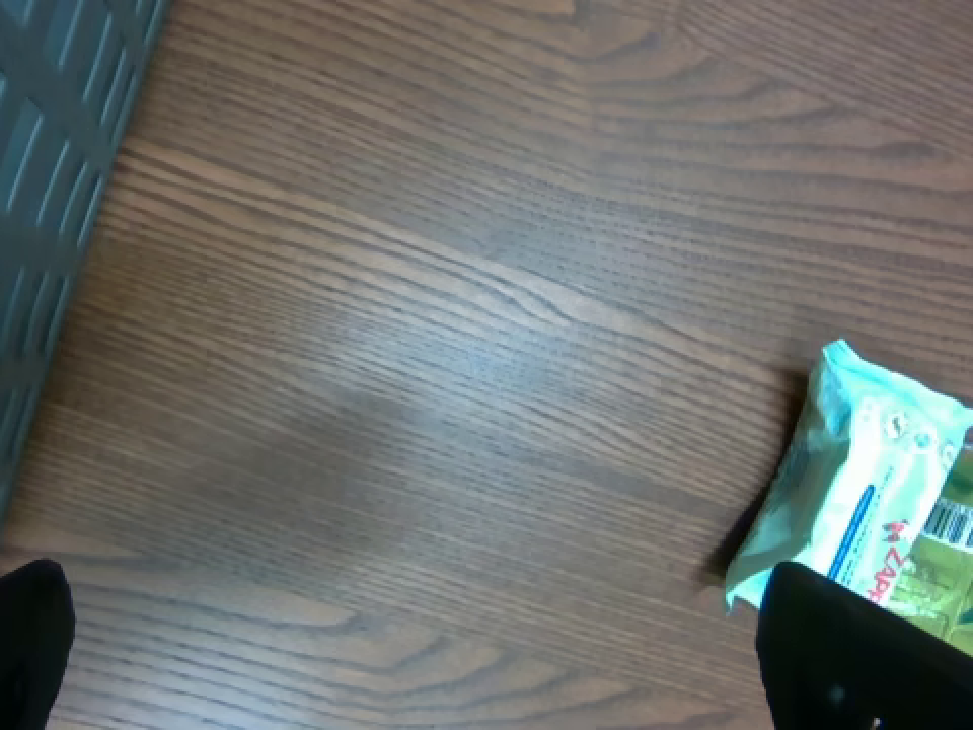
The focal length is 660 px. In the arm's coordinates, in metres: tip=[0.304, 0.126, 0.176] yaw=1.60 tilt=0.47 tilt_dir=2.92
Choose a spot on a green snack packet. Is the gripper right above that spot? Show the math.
Green snack packet: at (971, 595)
Spot straight below the gripper: (348, 444)
Offset right in the picture: about 0.301 m
Offset up in the picture: about -0.076 m
Picture right, in the arm's axes = (cos(yaw), sin(yaw)) = (cos(1.60), sin(1.60)) = (-0.029, 1.000)
Picture up, in the arm's axes = (-sin(yaw), cos(yaw)) = (-1.000, -0.029)
Move = offset right * picture right + offset up * picture up = 0.301 * (-0.029, 1.000) + (-0.076) * (-1.000, -0.029) = (0.067, 0.303) m
New position = tip + move = (0.304, 0.126) + (0.067, 0.303) = (0.371, 0.429) m
Distance to move = sqrt(0.067^2 + 0.303^2) = 0.310 m
Lined up (within 0.02 m)? 0.310 >= 0.02, so no
